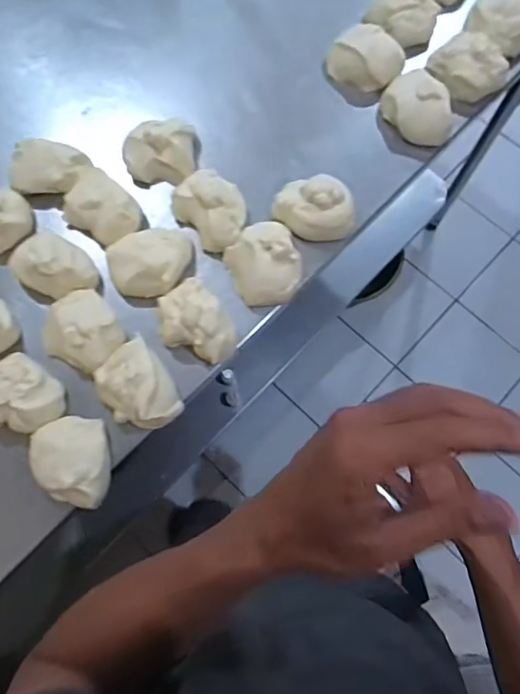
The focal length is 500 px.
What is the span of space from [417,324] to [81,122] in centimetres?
116.2

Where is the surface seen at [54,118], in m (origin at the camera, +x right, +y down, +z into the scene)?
(-0.337, -0.375, 0.827)

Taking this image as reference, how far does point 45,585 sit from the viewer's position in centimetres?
113.0

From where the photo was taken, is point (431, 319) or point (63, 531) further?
point (431, 319)

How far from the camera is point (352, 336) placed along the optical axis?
156.4 centimetres

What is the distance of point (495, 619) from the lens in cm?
48.1

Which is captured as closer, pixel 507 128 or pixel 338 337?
pixel 338 337

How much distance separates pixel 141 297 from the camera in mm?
732

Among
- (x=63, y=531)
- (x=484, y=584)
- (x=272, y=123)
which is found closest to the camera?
(x=484, y=584)

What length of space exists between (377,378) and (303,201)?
96.5cm

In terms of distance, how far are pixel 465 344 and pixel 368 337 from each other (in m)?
0.330

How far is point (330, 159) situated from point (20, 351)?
0.546 m

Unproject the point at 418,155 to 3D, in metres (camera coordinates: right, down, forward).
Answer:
(0.251, -0.302, 0.798)

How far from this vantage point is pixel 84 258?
0.733m

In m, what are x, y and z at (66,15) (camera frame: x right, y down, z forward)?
(-0.339, -0.578, 0.881)

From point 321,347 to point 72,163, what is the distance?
3.126 feet

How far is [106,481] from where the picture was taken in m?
0.661

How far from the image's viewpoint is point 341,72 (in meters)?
0.821

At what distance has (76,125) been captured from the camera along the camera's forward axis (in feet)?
2.685

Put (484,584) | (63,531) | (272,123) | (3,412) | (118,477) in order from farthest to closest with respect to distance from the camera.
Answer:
(118,477), (63,531), (272,123), (3,412), (484,584)

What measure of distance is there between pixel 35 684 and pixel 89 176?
0.659m

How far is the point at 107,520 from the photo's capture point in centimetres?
129.8

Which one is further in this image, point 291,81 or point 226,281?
point 291,81
